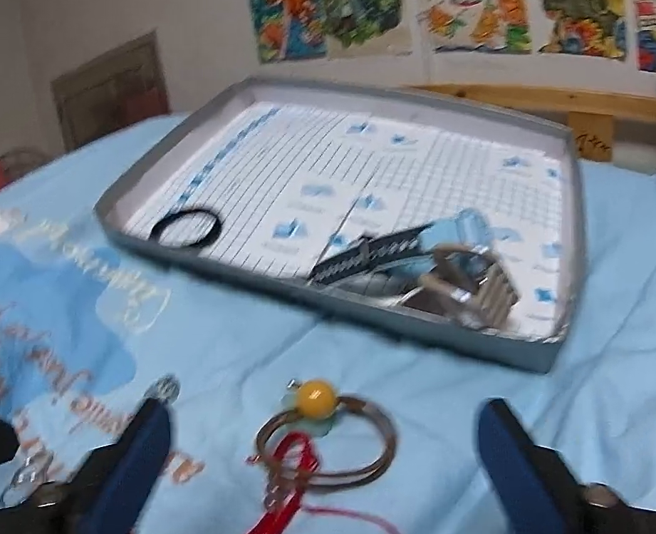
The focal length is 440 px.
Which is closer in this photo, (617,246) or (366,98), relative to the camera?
(617,246)

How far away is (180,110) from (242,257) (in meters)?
1.483

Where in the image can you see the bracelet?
(329, 441)

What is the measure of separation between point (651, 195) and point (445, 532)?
13.94 inches

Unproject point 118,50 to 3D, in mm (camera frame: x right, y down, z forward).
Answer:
(-896, -946, 1584)

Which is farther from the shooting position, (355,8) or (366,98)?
(355,8)

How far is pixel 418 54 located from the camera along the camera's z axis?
1.068 meters

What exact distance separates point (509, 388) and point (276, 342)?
0.129 meters

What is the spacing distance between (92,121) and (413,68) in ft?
5.295

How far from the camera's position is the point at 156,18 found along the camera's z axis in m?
1.411

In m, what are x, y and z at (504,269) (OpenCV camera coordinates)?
(0.087, 0.000, 0.206)

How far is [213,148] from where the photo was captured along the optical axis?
40.8 centimetres

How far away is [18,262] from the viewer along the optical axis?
295mm

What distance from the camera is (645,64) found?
77.9 cm

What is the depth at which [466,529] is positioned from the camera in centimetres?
13.2

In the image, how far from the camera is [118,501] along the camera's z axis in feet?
0.233

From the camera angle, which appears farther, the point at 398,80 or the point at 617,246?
the point at 398,80

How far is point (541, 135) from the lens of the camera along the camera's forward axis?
363mm
